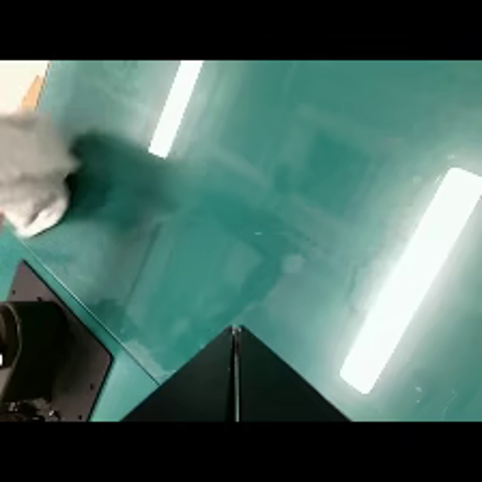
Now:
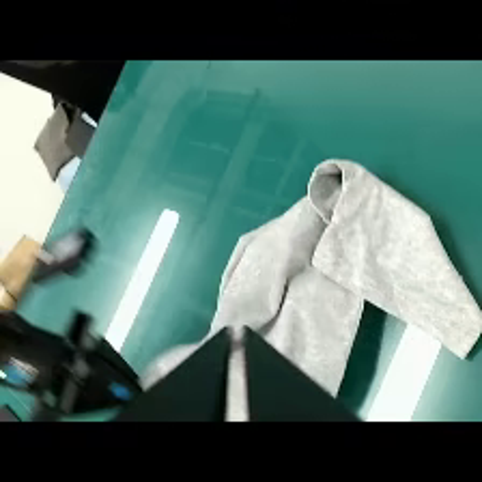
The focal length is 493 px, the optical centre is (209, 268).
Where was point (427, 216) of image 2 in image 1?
out of view
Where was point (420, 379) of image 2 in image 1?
[446, 242]
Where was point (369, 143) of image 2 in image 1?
out of view
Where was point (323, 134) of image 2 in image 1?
out of view
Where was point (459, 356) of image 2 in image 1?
out of view
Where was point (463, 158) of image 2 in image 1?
out of view
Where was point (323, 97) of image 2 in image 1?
out of view
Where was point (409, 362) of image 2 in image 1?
[435, 223]
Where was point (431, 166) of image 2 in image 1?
out of view
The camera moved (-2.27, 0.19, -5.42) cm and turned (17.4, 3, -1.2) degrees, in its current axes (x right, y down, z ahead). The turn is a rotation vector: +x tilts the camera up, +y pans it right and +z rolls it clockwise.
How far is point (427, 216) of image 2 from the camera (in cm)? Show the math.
Match in image 1: out of view, so can't triangulate
Estimated depth ≈ 44.9 cm
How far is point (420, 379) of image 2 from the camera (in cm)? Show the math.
Match in image 1: (446, 242)
Lens distortion: small
Corrected for the turn = (446, 242) rotated by (-17.4, -3, 1.2) degrees = (421, 398)
Parallax in y = 398 - 379 = 19 px
Pixels from centre = 398 - 268 = 130 px
Depth = (focal length * move down - pixels from centre * move ahead) / parallax = (493 * 0.19 - 130 * (-5.42)) / 19 = (93.67 - (-704.6)) / 19 = 798.27 / 19 = 42.0 cm
